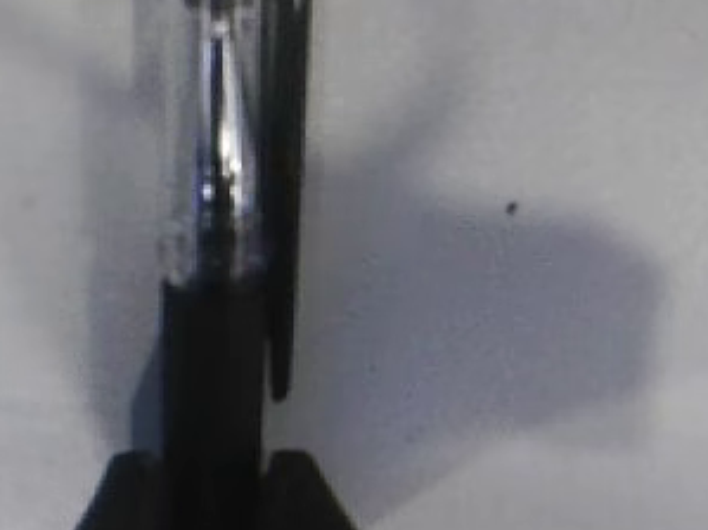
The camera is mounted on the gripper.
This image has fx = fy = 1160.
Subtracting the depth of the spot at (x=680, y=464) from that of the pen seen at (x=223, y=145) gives -0.025 metres.
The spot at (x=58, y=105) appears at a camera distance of 0.109 metres.
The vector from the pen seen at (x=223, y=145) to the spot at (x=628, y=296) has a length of 0.045 metres.
